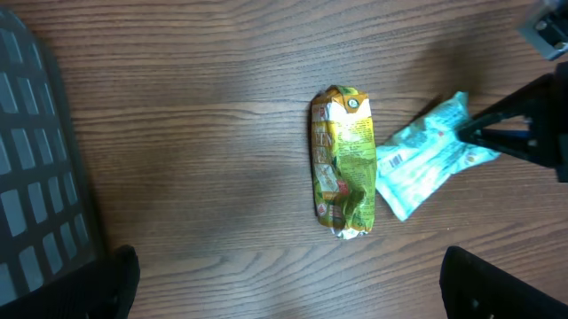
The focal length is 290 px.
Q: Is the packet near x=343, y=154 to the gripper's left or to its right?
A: right
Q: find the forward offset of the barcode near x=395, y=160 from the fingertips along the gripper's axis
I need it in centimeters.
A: 19.6
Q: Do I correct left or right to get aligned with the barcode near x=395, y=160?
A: right
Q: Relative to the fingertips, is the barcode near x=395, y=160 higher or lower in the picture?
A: higher
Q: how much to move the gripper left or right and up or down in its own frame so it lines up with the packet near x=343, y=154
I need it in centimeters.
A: 5.3 right and 3.7 down
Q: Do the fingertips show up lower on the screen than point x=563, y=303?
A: no
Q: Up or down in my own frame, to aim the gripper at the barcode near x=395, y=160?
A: down
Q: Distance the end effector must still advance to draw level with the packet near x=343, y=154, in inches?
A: 6.5
